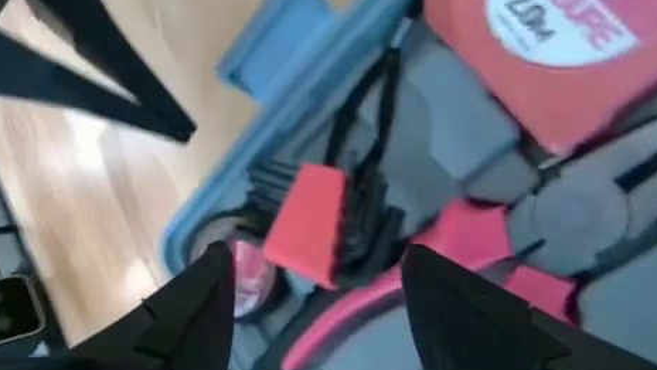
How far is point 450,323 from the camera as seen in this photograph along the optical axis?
87 millimetres

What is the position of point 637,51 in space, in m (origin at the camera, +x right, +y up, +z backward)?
(0.068, 0.029, -0.107)

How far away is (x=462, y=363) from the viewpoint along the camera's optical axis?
0.083 m

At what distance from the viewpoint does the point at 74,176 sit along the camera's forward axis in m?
0.263

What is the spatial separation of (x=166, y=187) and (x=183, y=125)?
0.210 feet

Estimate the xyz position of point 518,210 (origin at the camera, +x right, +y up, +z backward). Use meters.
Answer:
(0.049, -0.007, -0.124)

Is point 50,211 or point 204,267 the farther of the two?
point 50,211

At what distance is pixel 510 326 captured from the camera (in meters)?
0.072

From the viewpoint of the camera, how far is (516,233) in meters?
0.124

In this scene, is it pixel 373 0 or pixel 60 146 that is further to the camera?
pixel 60 146

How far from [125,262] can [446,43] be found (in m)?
0.196

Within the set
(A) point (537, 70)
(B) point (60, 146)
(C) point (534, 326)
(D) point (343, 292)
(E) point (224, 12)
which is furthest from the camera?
(B) point (60, 146)

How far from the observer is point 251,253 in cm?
16.3

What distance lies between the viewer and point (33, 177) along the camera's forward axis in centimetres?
28.9

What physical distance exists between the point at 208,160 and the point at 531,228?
5.39 inches

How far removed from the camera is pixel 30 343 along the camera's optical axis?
255mm

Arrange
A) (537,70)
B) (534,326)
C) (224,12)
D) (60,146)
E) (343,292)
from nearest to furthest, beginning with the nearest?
(534,326) → (537,70) → (343,292) → (224,12) → (60,146)

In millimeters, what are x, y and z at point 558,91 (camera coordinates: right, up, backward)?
(54, 22, -115)

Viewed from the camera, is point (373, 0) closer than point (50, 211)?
Yes

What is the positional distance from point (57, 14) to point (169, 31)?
0.086 meters

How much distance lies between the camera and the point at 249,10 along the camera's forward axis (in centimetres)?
19.4

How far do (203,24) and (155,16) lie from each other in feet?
0.119

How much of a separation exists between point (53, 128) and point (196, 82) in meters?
0.130
